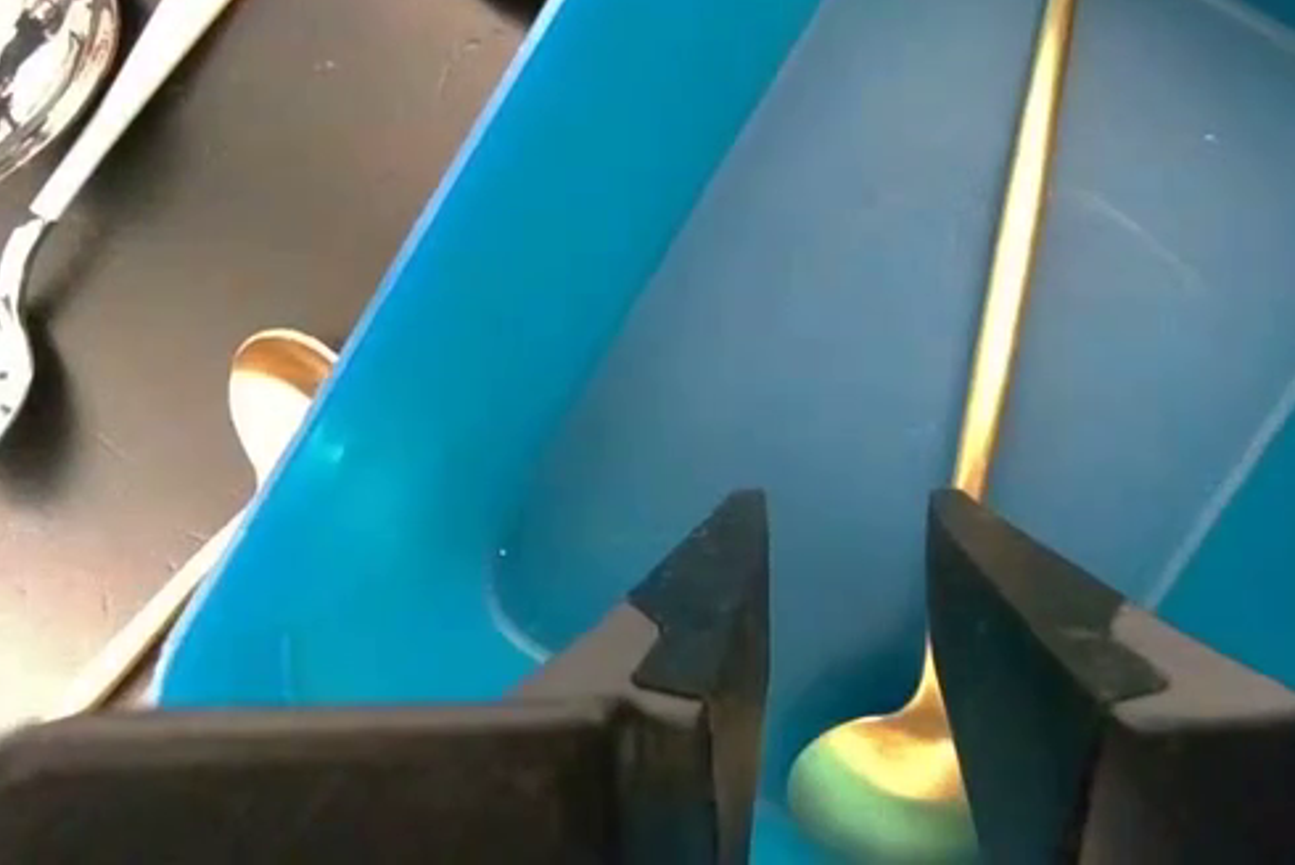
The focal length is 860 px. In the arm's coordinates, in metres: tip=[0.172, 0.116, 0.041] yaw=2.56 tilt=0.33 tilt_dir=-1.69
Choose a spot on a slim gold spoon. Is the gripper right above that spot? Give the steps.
Slim gold spoon: at (989, 363)
Where the gripper would land: (870, 472)
Error right in the image ~ 0.021 m
Error up in the image ~ 0.020 m
Image right, in the arm's axes = (cos(yaw), sin(yaw)) = (cos(2.56), sin(2.56)) = (-0.836, 0.549)
Image up, in the arm's axes = (-sin(yaw), cos(yaw)) = (-0.549, -0.836)
Move = error right * image right + error up * image up = 0.021 * (-0.836, 0.549) + 0.020 * (-0.549, -0.836) = (-0.029, -0.005) m
Goal = tip + move = (0.172, 0.116) + (-0.029, -0.005) = (0.143, 0.111) m
Distance to move = sqrt((-0.029)**2 + (-0.005)**2) = 0.029 m
Lined up (within 0.02 m)? 0.029 >= 0.02, so no
